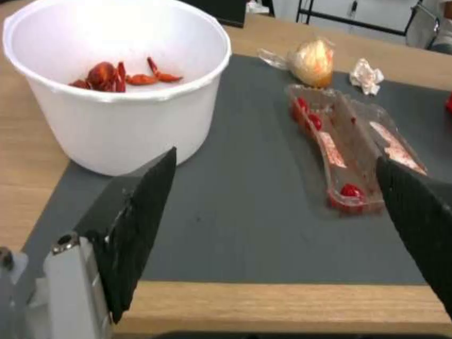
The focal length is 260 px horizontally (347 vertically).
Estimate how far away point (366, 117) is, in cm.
44.7
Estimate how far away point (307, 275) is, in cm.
25.1
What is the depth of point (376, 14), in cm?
296.5
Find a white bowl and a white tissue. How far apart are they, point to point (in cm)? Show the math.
White bowl: pixel (61, 34), depth ~ 31.9 cm
White tissue: pixel (366, 77), depth ~ 52.4 cm
Gap across the image ~ 47.1 cm
Depth gap = 52.4 - 31.9 = 20.5 cm
Straight-line distance = sqrt(gap across the image**2 + depth gap**2) = sqrt(47.1**2 + 20.5**2) = 51.4 cm
